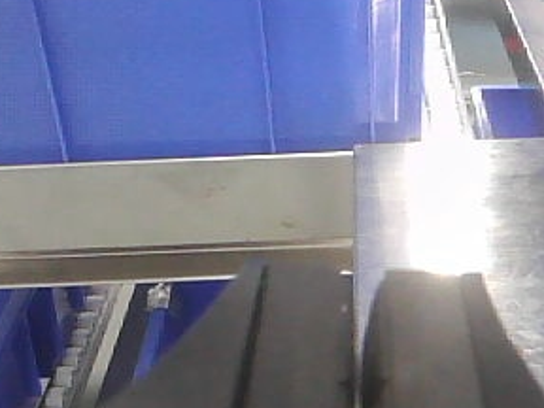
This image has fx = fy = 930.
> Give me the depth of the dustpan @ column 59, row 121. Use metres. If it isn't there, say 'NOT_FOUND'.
NOT_FOUND
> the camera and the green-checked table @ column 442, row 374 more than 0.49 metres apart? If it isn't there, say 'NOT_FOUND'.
NOT_FOUND
